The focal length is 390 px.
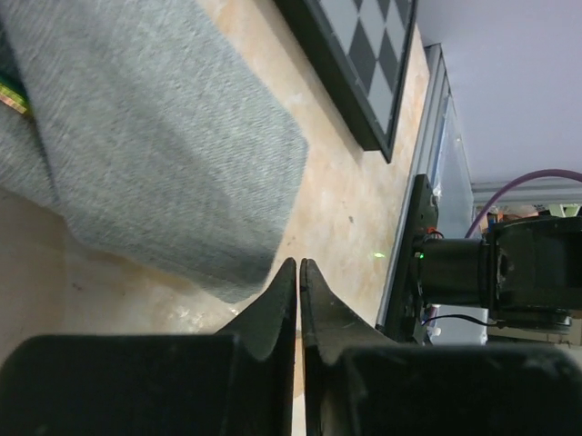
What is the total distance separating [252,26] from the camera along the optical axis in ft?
0.608

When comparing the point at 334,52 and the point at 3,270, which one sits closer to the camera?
the point at 3,270

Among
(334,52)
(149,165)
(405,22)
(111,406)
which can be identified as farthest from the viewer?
(405,22)

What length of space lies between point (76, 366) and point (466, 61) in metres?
0.598

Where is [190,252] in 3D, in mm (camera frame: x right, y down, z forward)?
(-31, 11, 121)

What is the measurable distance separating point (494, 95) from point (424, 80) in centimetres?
17.0

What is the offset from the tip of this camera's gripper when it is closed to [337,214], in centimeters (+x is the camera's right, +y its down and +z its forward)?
(2.8, -2.1, 11.0)

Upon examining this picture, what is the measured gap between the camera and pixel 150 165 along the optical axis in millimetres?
107

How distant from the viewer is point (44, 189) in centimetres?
9.2

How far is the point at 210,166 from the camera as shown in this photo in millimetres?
124

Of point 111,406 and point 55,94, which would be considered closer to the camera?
point 111,406

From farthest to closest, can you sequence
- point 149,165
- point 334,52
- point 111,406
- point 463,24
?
point 463,24
point 334,52
point 149,165
point 111,406

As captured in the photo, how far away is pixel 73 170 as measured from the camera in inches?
3.57

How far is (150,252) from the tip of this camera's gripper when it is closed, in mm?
57

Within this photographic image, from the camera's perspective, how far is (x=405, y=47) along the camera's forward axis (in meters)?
0.321

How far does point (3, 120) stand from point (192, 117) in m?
0.049

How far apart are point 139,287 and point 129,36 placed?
77 millimetres

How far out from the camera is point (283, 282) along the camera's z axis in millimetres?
116

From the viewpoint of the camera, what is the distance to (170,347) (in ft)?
0.110

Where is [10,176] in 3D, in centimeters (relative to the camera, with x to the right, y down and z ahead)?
(-6.2, -0.9, 8.7)

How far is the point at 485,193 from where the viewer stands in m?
0.699

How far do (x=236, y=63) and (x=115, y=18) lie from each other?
0.046 m

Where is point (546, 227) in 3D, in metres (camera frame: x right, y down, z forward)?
(0.192, 0.007, 0.287)

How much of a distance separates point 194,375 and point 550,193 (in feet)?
2.456

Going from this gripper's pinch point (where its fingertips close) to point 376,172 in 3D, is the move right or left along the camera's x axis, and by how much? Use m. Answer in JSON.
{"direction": "right", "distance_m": 0.067}

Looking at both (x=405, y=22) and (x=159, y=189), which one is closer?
(x=159, y=189)

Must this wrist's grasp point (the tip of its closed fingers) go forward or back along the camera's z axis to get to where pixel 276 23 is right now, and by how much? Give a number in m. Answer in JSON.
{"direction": "forward", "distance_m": 0.053}
